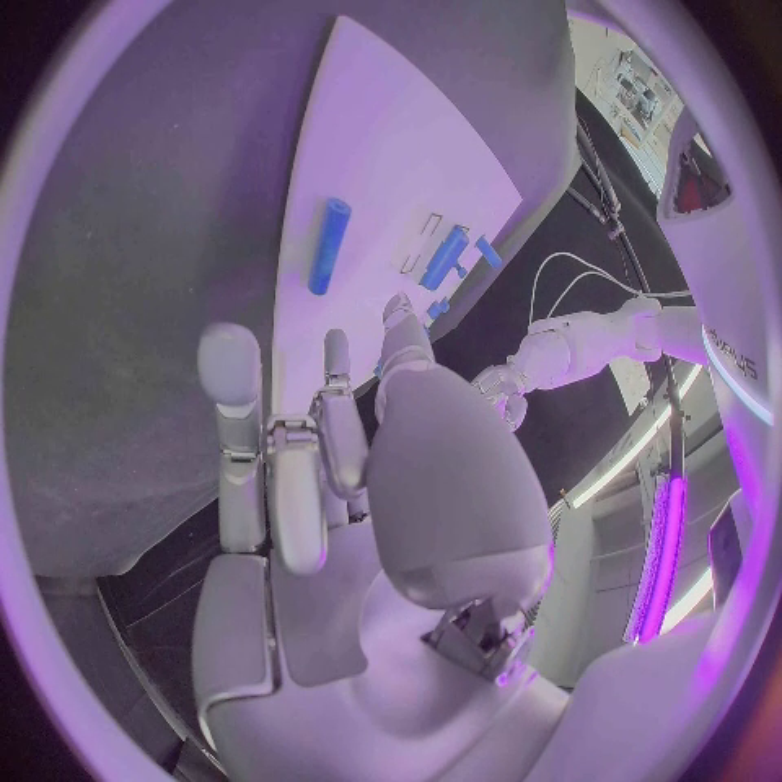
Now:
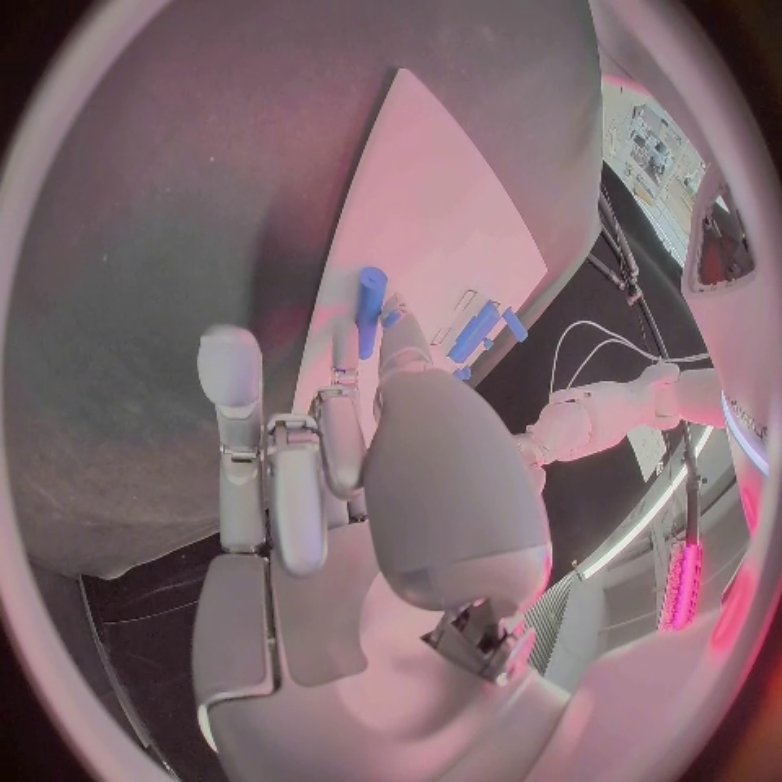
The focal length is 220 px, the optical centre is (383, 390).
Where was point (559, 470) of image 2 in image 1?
[540, 397]
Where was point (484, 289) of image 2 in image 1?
[450, 213]
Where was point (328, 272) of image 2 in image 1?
[290, 209]
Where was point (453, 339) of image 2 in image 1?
[424, 266]
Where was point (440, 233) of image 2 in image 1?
[398, 161]
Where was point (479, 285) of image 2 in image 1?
[444, 210]
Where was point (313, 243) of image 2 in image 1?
[273, 184]
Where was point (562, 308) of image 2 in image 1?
[541, 240]
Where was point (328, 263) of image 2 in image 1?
[289, 200]
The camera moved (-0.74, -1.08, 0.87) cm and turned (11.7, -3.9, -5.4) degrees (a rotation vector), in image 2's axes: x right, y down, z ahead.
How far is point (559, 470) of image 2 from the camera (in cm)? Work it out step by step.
Match in image 1: (540, 397)
Lens distortion: too large to triangulate
Estimated depth ≈ 84.9 cm
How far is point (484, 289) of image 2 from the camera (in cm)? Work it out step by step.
Match in image 1: (450, 213)
Lens distortion: too large to triangulate
Estimated depth ≈ 20.0 cm
